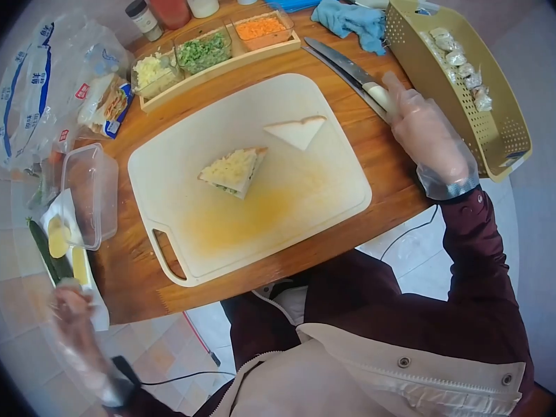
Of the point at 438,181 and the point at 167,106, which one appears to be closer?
the point at 438,181

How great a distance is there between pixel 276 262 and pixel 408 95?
299 mm

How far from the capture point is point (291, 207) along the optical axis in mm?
286

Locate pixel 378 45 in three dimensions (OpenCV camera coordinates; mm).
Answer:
(177, -295, 272)

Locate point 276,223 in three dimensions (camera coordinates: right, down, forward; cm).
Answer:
(-0.2, 2.0, 28.7)

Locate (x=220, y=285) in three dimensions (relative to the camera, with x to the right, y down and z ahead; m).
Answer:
(-0.086, 0.114, 0.296)

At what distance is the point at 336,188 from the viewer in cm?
28.3

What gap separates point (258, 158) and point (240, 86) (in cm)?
14.1

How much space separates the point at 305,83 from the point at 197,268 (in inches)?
12.59

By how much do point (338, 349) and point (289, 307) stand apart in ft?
0.690

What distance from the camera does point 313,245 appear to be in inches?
11.46

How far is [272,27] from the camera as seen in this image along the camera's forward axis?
27.2 cm

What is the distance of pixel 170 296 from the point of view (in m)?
0.297

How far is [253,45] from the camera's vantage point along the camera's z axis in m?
0.258

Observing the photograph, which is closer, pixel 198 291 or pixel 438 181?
pixel 438 181

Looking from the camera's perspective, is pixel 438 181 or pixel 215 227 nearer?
pixel 438 181

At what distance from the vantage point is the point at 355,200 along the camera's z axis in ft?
0.931

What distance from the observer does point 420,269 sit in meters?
0.995

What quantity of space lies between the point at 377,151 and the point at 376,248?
2.139ft

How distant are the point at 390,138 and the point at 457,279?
251 mm

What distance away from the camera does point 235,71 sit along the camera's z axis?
28.8cm
